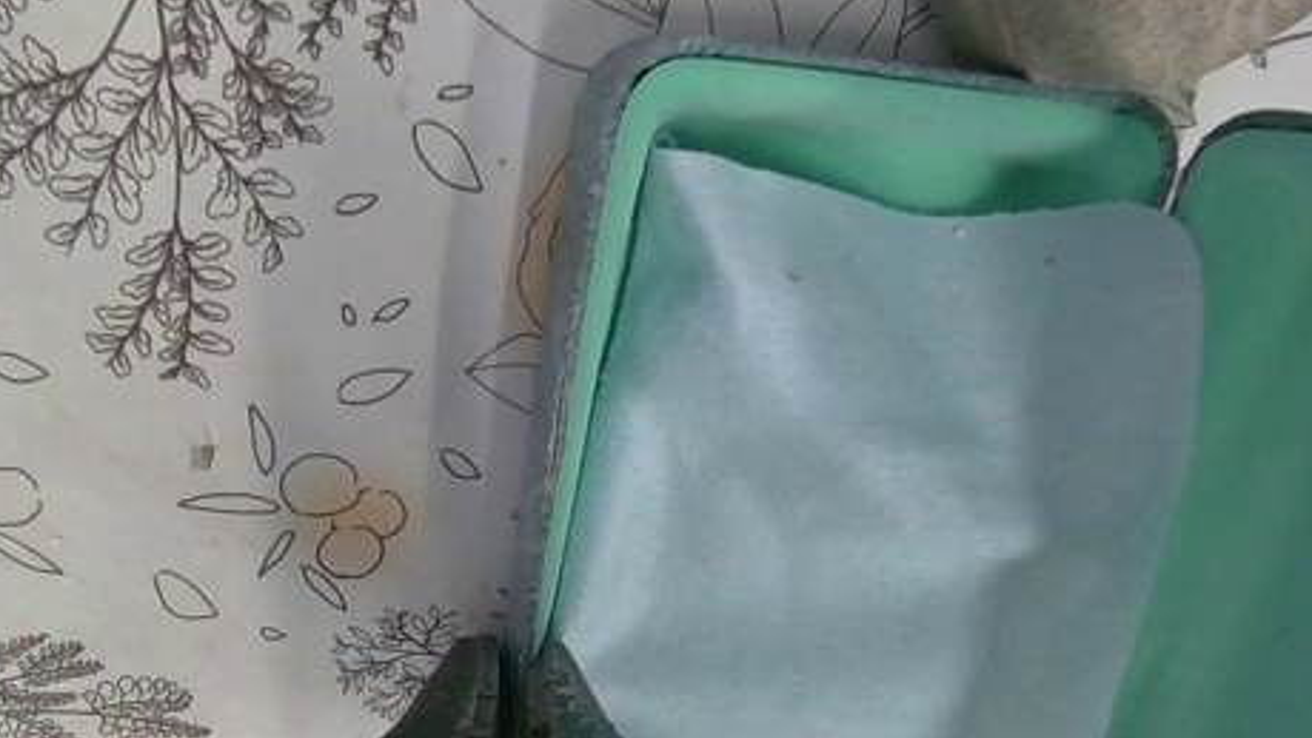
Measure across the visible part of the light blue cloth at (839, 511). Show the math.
True size ≈ 7.5 cm
Edges: (585, 467), (1152, 566)
Size in the image = √((1152 - 585)² + (566 - 467)²) = 576 px
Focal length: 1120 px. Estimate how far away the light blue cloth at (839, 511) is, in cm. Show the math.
Distance = focal length · true size / size in the image = 1120 · 7.5 / 576 = 14.6 cm
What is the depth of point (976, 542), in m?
0.14
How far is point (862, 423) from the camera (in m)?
0.14
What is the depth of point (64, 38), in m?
0.11
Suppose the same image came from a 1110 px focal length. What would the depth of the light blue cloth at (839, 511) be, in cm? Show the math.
Distance = focal length · true size / size in the image = 1110 · 7.5 / 576 = 14.5 cm
